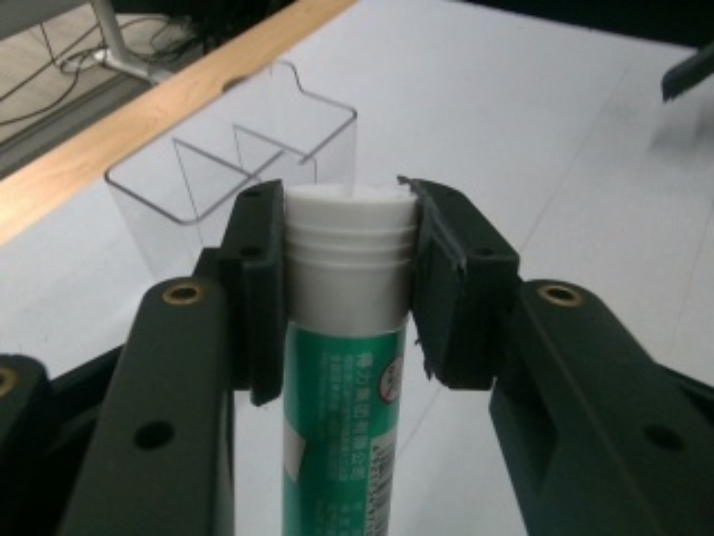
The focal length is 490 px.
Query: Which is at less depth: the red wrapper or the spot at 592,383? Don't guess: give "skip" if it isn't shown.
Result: skip
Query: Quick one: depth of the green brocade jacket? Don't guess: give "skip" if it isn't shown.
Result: skip
